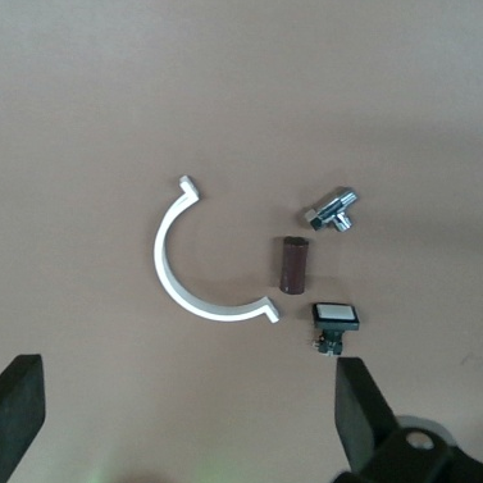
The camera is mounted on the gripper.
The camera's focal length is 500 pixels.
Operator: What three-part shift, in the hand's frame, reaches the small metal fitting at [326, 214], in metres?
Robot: 0.126 right / 0.010 up / 0.387 forward
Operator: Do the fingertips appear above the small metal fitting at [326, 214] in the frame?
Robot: no
